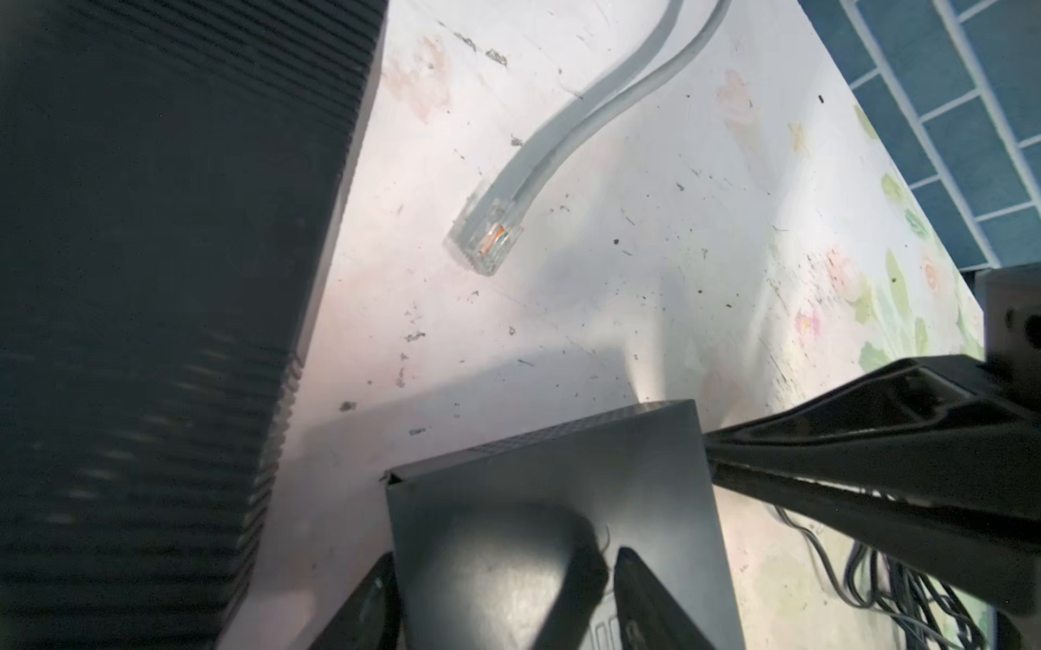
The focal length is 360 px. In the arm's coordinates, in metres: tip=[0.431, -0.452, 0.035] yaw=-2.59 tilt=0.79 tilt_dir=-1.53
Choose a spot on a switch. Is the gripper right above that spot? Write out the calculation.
Switch: pixel (535, 494)
Spot straight below the gripper: (503, 565)
Gap right in the picture ≈ 0.004 m
Gap up in the picture ≈ 0.018 m
Picture right, in the arm's axes = (cos(yaw), sin(yaw)) = (cos(-2.59), sin(-2.59)) = (-0.852, -0.524)
Picture up, in the arm's axes = (-sin(yaw), cos(yaw)) = (0.524, -0.852)
Move = gap right · picture right + gap up · picture up = 0.004 · (-0.852, -0.524) + 0.018 · (0.524, -0.852) = (0.006, -0.017) m
Target = tip + move = (0.431, -0.452) + (0.006, -0.017) = (0.437, -0.469) m
Length of the move = √(0.006² + (-0.017)²) = 0.018 m
Lined up (within 0.02 m)? 0.018 < 0.02, so yes
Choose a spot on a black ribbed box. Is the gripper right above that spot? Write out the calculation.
Black ribbed box: pixel (142, 283)
Spot straight below the gripper: (503, 565)
Gap right in the picture ≈ -0.076 m
Gap up in the picture ≈ 0.057 m
Picture right, in the arm's axes = (cos(yaw), sin(yaw)) = (cos(-2.59), sin(-2.59)) = (-0.852, -0.524)
Picture up, in the arm's axes = (-sin(yaw), cos(yaw)) = (0.524, -0.852)
Move = gap right · picture right + gap up · picture up = -0.076 · (-0.852, -0.524) + 0.057 · (0.524, -0.852) = (0.095, -0.009) m
Target = tip + move = (0.431, -0.452) + (0.095, -0.009) = (0.526, -0.461) m
Length of the move = √(0.095² + (-0.009)²) = 0.095 m
Lined up (within 0.02 m)? 0.095 ≥ 0.02, so no
